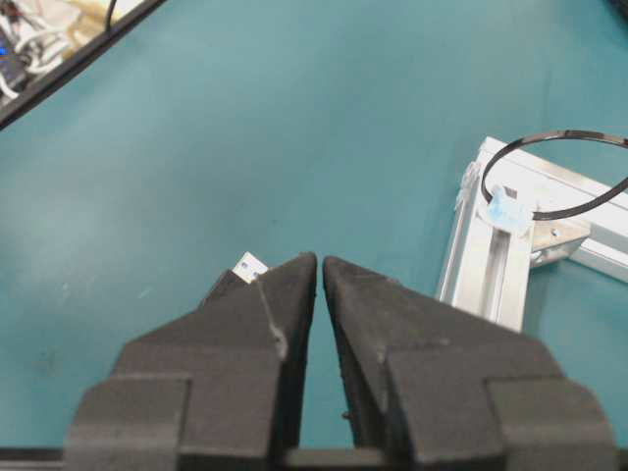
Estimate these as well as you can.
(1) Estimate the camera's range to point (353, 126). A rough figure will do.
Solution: 13 in
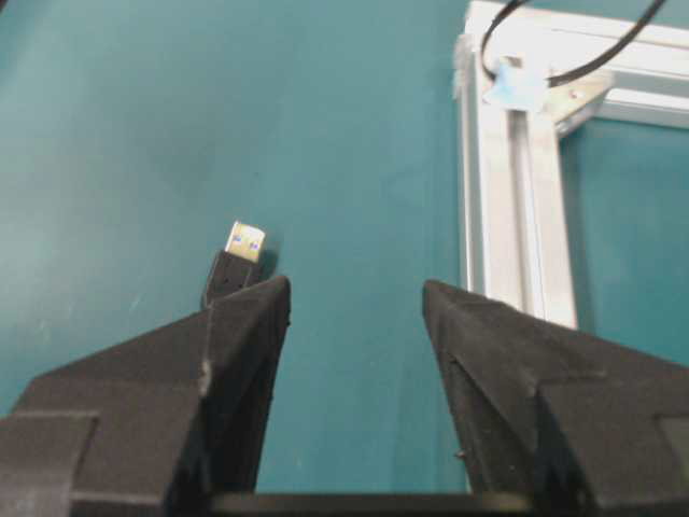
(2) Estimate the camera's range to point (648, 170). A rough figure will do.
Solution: 11 in
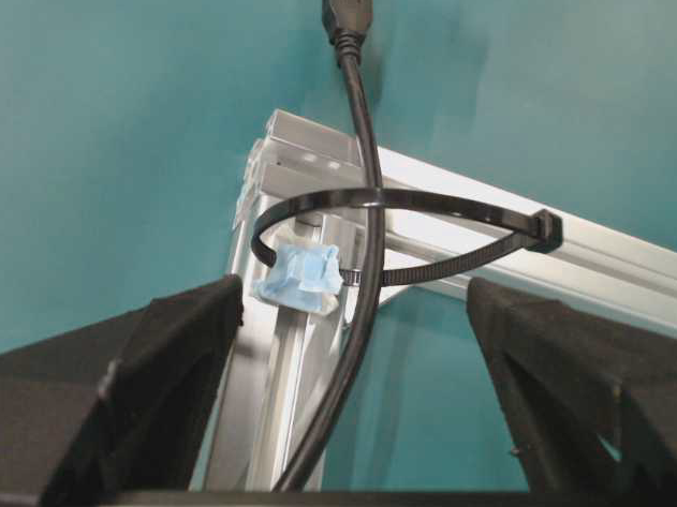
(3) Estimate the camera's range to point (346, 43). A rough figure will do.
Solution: 8 in
